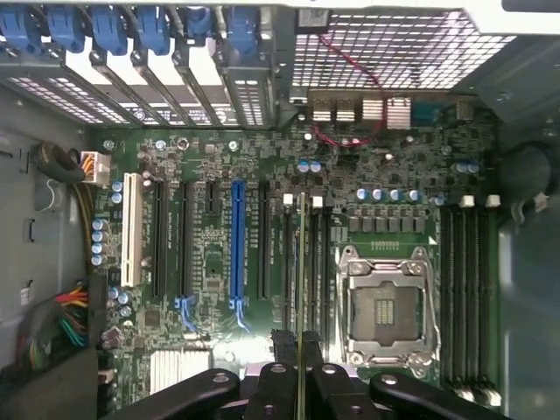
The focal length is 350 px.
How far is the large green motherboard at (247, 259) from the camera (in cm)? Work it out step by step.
Actual span ≈ 31.5 cm
Edges: (97, 267), (495, 248)
Span in the image = √((495 − 97)² + (267 − 248)²) = 398 px
Distance from the camera = focal length × actual span / span in the image = 350 × 31.5 / 398 = 27.7 cm
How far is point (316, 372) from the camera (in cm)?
10.1
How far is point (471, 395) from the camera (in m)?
0.254
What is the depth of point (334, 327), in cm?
26.7
